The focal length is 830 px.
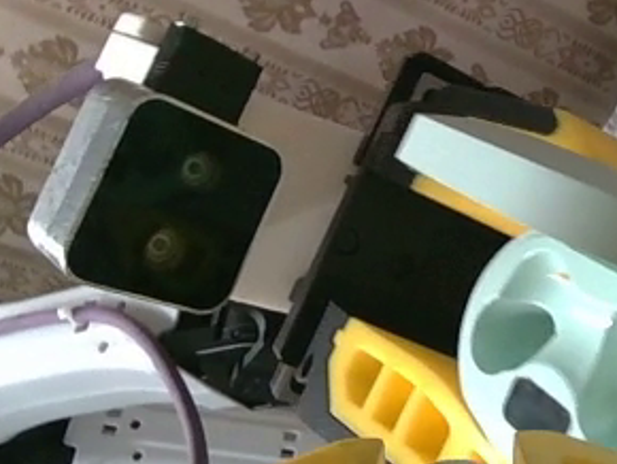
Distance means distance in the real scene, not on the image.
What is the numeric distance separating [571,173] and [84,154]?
3.82 inches

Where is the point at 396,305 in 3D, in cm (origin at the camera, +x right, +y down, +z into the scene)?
(2.0, 1.6, 18.5)

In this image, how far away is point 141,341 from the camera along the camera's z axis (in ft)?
1.225

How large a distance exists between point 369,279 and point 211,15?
56.9cm

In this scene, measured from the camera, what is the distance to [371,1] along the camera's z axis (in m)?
0.707

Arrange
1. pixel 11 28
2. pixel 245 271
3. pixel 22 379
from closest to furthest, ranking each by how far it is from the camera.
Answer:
pixel 245 271 < pixel 22 379 < pixel 11 28

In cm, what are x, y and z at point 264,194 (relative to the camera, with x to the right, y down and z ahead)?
(-0.9, -0.8, 17.8)

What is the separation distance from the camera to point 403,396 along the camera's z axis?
0.522 feet

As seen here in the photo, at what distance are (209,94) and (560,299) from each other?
84 millimetres

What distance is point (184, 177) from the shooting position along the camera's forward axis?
0.560ft

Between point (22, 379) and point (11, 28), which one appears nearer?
point (22, 379)

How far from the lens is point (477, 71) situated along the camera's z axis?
745mm

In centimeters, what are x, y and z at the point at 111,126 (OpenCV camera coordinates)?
(-3.7, -2.0, 16.3)

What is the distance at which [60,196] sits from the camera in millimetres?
167

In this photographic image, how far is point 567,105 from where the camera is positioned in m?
0.766

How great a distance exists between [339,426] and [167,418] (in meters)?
0.356

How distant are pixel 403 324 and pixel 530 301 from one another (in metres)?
0.056

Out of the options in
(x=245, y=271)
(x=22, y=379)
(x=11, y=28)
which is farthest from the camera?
(x=11, y=28)

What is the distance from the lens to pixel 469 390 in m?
0.139

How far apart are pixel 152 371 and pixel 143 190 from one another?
23.1 centimetres

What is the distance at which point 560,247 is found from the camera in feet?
0.413

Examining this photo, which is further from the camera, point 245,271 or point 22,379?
point 22,379
